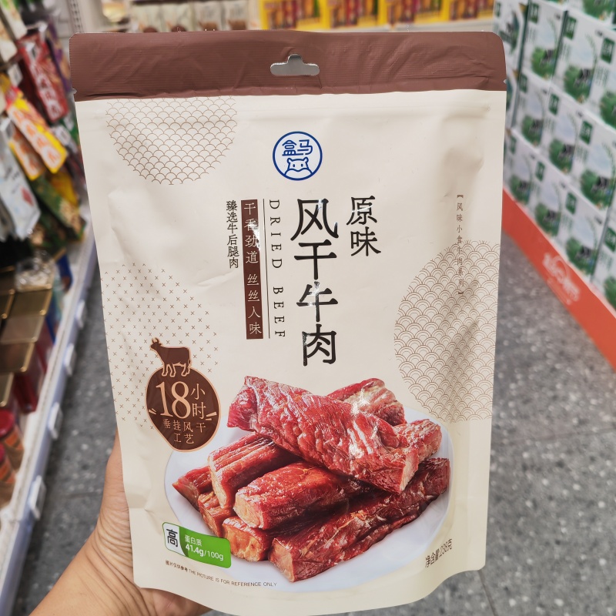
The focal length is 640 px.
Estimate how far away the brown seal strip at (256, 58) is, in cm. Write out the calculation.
Opposite edges: (72, 66), (505, 58)
True size: about 20.7 cm
Size in pixels = sqrt((505 - 72)^2 + (66 - 58)^2) = 433 px
Depth = focal length * true size / size in pixels = 640 * 20.7 / 433 = 30.6 cm
